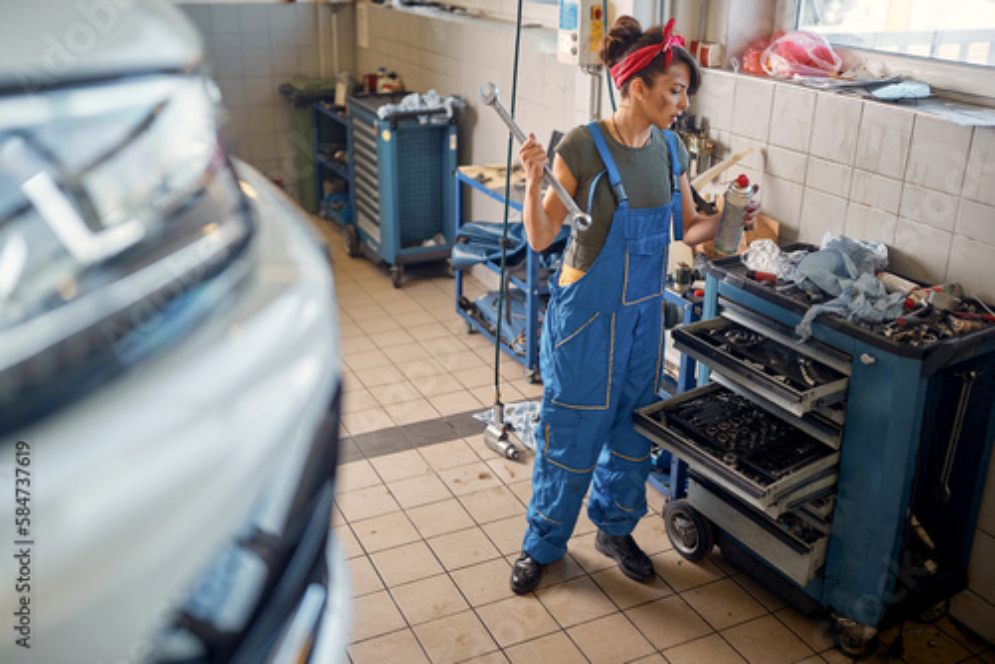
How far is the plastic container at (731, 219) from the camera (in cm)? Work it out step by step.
Edges: (744, 174), (722, 254)
Physical size ~ 25.1 cm
Size in pixels = sqrt((744 - 722)**2 + (254 - 174)**2) = 83 px
Focal length ~ 950 px
Distance = focal length * physical size / size in pixels = 950 * 25.1 / 83 = 287.3 cm
